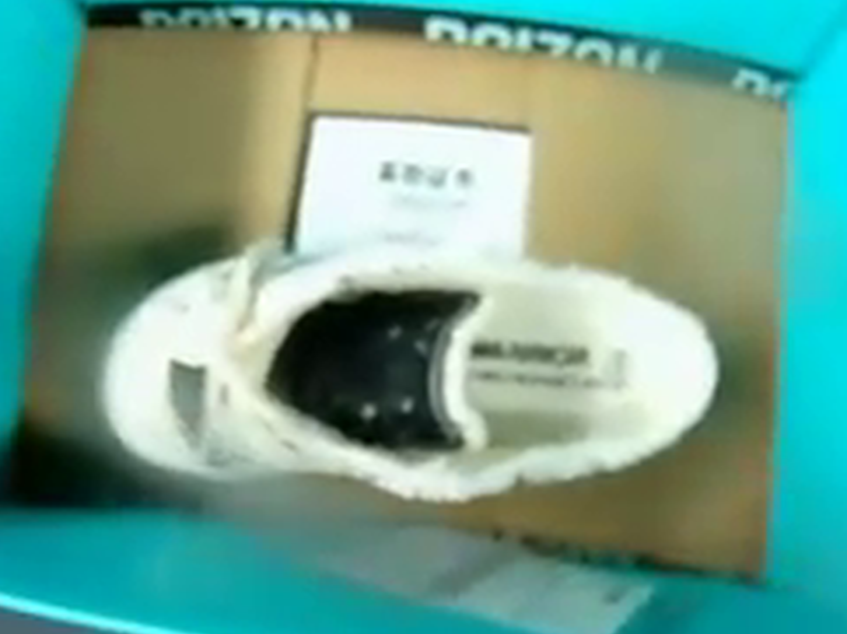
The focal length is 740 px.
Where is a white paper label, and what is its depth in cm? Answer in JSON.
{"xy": [383, 176], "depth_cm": 34.0}
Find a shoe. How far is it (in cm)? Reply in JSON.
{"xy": [439, 376], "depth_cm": 25.3}
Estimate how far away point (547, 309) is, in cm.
29.4
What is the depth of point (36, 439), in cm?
33.8
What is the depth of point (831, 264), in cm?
29.4
